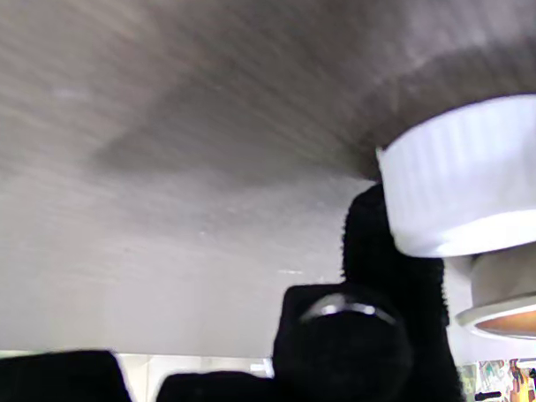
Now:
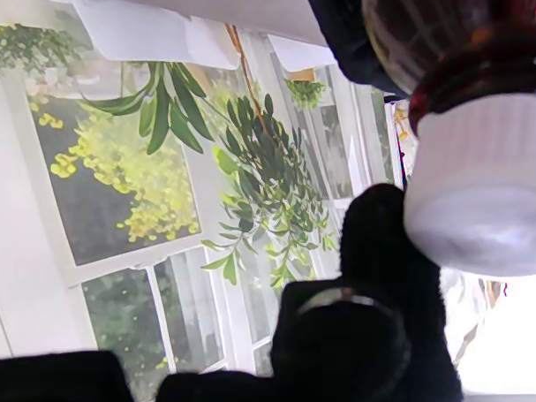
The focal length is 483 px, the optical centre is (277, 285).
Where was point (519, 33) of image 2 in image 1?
moved
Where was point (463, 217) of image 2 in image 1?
moved
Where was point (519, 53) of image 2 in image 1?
moved
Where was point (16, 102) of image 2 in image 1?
out of view
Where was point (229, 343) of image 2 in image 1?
out of view
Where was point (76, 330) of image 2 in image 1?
out of view
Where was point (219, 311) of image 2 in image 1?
out of view
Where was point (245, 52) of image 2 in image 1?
hidden
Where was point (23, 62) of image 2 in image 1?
out of view
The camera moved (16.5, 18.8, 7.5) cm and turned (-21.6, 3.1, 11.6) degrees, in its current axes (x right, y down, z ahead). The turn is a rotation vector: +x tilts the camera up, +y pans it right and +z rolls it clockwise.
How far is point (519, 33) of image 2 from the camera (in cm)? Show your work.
In image 1: it moved, so can't triangulate
Estimated depth: about 10.8 cm
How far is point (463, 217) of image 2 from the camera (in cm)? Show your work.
In image 1: it moved, so can't triangulate
Estimated depth: about 10.4 cm
